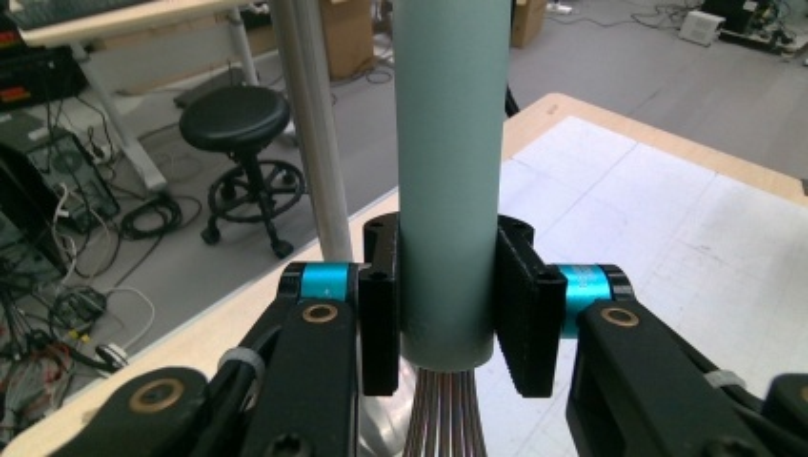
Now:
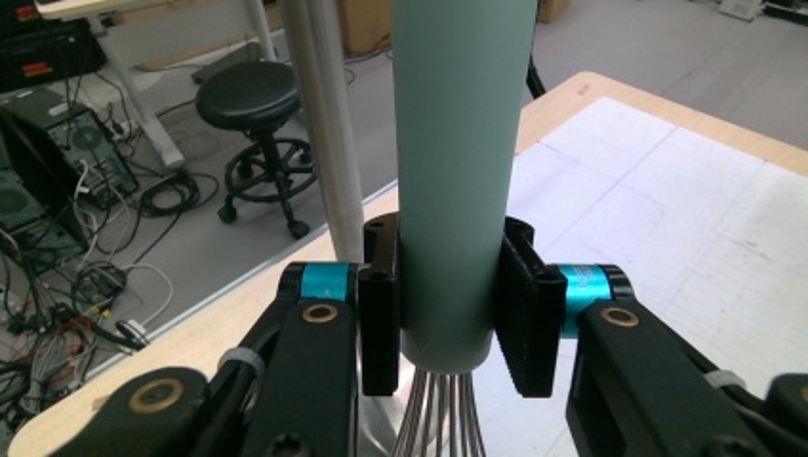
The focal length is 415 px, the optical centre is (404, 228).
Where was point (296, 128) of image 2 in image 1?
[279, 150]
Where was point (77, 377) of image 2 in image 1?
[53, 405]
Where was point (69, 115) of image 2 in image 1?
[50, 139]
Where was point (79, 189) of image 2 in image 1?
[58, 213]
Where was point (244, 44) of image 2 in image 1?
[227, 69]
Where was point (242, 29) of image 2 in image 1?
[225, 54]
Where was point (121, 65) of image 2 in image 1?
[102, 90]
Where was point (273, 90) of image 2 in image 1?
[256, 113]
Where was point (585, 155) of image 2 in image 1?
[555, 169]
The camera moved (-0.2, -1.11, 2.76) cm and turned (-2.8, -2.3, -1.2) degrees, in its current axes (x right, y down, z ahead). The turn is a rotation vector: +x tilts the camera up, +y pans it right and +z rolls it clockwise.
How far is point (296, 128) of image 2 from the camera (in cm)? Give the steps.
Same point in image 1: (279, 150)
Lens distortion: small
Corrected for the turn = (279, 150) rotated by (2.8, 2.3, 1.2) degrees = (298, 127)
Shift in x = 298 - 296 = 2 px, too small to triangulate
Depth ~ 178.9 cm
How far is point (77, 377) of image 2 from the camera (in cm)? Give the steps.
Same point in image 1: (53, 405)
Lens distortion: small
Corrected for the turn = (53, 405) rotated by (2.8, 2.3, 1.2) degrees = (84, 370)
Shift in x = 84 - 77 = 7 px, too small to triangulate
Depth ~ 109.2 cm
